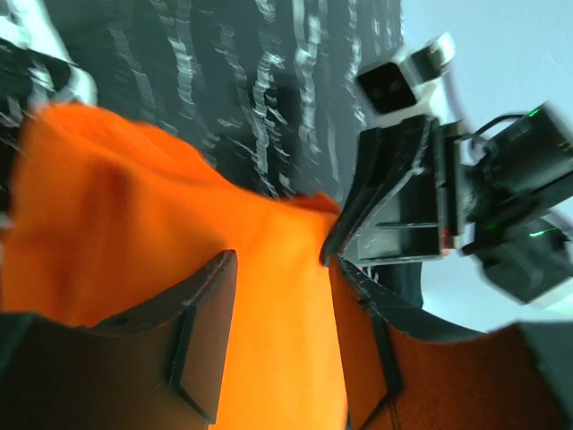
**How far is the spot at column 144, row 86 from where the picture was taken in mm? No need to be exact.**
The spot at column 144, row 86 sits about 141 mm away.

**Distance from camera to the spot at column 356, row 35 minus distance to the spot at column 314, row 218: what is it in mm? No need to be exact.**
151 mm more distance.

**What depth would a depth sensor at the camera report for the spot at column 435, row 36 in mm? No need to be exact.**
I'd estimate 584 mm.

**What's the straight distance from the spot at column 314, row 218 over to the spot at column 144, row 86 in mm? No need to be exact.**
Looks like 113 mm.

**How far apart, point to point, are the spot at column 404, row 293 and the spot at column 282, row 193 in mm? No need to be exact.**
About 370 mm, straight-line.

